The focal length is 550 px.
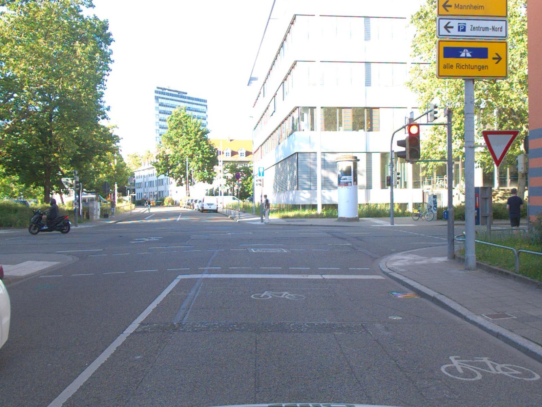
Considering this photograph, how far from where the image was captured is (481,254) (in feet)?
39.6

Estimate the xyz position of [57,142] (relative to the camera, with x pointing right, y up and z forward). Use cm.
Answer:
(-1600, 431, 4128)

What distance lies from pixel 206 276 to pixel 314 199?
36.3 m

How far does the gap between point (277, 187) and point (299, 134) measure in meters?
15.7

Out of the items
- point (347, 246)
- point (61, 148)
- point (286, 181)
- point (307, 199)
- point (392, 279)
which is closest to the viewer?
point (392, 279)

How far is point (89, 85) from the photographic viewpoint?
32.4 m

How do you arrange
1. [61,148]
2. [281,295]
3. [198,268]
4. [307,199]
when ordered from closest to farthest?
[281,295] < [198,268] < [61,148] < [307,199]

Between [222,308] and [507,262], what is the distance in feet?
19.8

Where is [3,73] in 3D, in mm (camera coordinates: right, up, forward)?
(-14264, 6587, 29438)

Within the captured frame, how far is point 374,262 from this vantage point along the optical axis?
13.8m

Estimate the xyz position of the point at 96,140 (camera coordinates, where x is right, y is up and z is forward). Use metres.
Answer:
(-14.18, 4.84, 44.70)

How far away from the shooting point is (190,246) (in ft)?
59.8

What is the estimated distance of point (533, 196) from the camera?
17063mm

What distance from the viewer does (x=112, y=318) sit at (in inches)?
294

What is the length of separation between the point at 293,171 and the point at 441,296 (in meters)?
40.7

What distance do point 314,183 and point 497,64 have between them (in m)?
36.1

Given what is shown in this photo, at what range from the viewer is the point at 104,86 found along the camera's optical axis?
35.7m

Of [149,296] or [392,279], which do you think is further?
[392,279]

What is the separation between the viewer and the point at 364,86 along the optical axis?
156ft

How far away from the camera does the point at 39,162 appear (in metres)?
42.3

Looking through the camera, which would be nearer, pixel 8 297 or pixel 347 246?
pixel 8 297

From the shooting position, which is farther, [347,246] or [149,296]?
[347,246]

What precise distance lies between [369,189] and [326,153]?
4813mm
